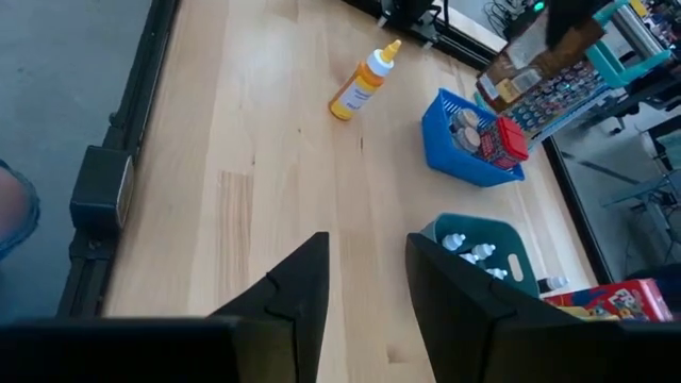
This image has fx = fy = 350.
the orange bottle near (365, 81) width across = 3.2 centimeters
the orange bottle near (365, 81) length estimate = 11.7 centimeters
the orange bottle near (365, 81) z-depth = 39.2 centimeters
